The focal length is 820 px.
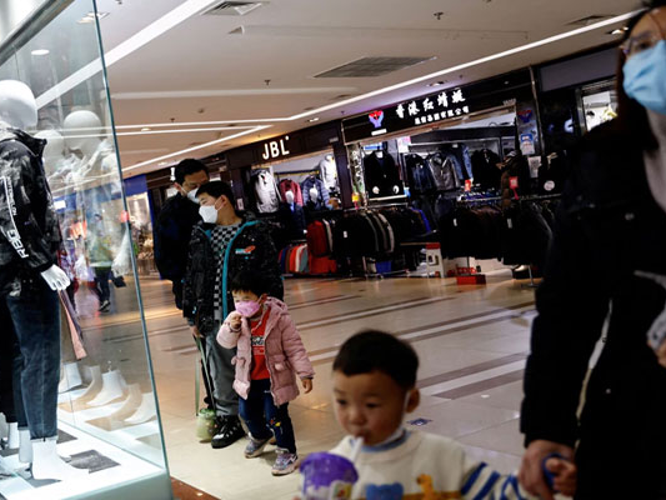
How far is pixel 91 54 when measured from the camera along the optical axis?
10.7ft

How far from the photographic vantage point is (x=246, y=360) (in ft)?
12.2

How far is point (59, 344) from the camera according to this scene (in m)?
3.35

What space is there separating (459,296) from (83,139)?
6.14m

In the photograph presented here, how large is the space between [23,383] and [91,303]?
433 mm

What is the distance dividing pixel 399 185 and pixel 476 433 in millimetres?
9841

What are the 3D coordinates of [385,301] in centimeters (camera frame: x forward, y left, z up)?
(935, -60, -59)

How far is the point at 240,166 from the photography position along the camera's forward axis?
1675 centimetres

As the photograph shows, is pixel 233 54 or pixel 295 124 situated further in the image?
pixel 295 124

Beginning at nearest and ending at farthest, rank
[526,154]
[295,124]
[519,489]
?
[519,489], [526,154], [295,124]

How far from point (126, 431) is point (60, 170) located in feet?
3.69

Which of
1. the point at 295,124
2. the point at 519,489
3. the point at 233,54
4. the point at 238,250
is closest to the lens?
the point at 519,489

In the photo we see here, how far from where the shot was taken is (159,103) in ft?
33.4

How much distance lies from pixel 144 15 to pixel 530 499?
5578mm

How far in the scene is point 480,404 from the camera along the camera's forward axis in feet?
14.2

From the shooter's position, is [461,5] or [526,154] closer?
[461,5]

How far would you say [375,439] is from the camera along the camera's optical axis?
1335 millimetres

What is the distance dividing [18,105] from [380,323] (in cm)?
492

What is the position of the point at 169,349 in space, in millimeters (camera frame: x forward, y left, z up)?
(8110, 1634, -992)

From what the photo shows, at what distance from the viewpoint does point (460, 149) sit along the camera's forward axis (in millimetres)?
14364

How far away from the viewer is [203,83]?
926cm

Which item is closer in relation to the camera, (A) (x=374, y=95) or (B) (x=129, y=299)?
(B) (x=129, y=299)

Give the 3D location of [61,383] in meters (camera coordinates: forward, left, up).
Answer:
(3.36, 1.13, -0.55)
